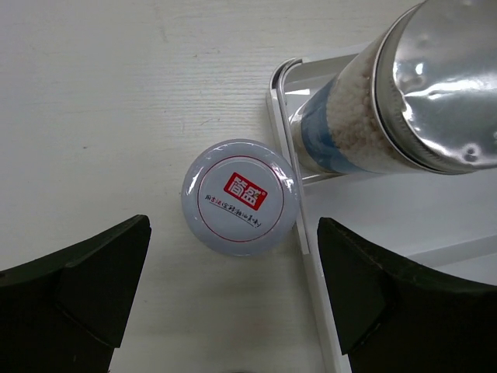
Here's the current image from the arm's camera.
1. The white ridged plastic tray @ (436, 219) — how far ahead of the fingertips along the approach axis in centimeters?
About 5.8 centimeters.
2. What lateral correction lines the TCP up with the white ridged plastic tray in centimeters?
Right 16.5 centimeters.
